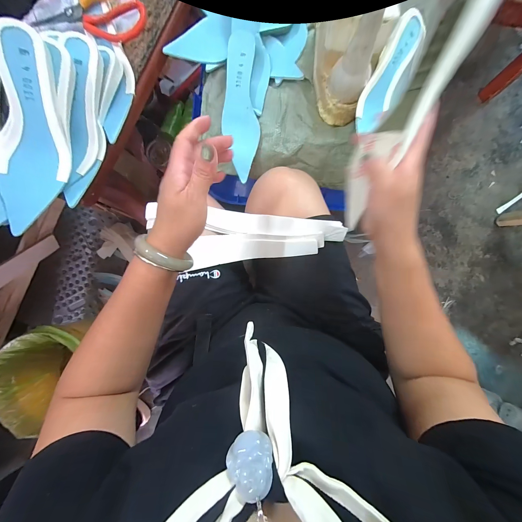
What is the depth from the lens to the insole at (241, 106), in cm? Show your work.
Edges: (242, 30), (242, 182)
Physical span across the line of sight ≈ 30.2 cm
Span in the image = 182 - 30 = 152 px
Focal length ≈ 220 px
Depth = focal length · physical span / span in the image = 220 · 30.2 / 152 = 43.7 cm
